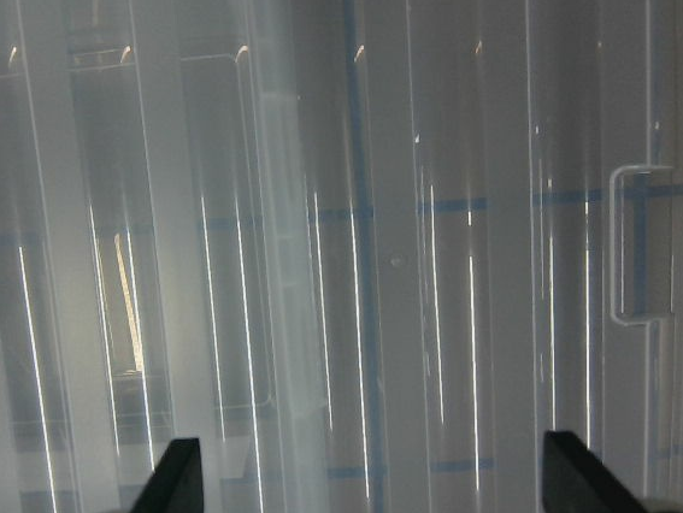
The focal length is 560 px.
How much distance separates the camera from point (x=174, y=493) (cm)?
Looks like 12.0 cm.
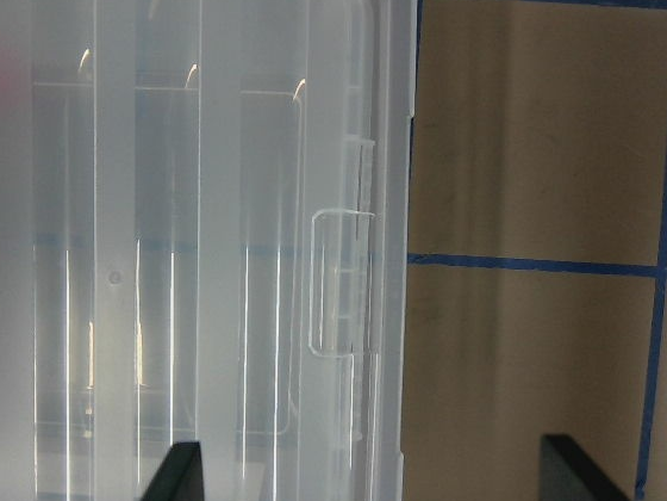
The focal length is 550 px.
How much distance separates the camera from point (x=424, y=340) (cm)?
Looks like 50.6 cm.
